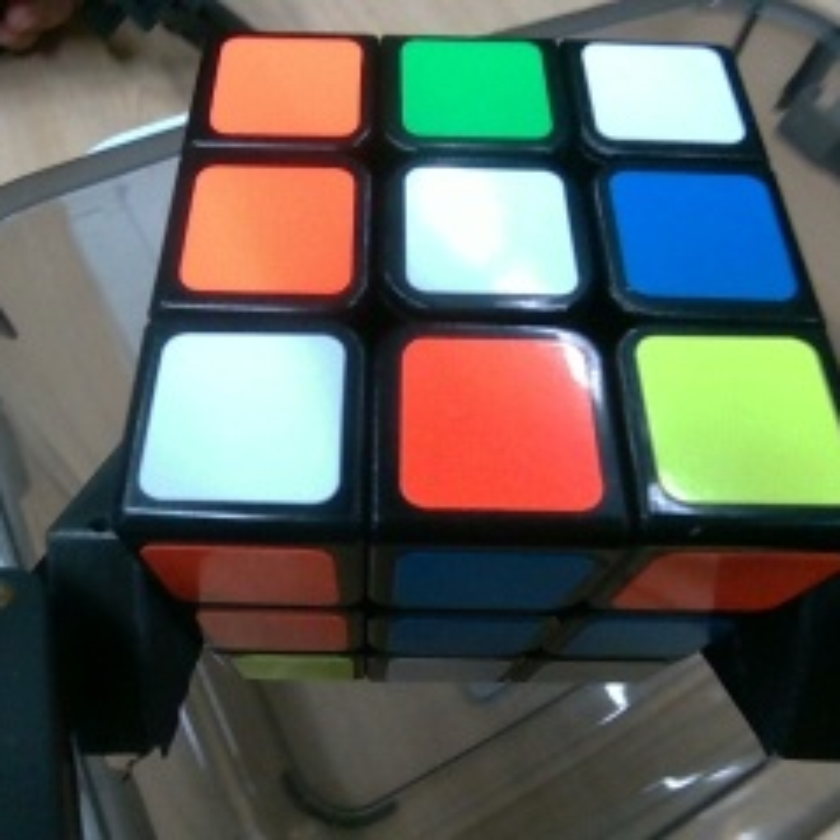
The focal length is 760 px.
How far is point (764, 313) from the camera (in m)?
0.068
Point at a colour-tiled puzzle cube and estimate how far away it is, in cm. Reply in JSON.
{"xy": [495, 449], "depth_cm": 6.3}
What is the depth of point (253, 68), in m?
0.082
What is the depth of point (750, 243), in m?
0.072
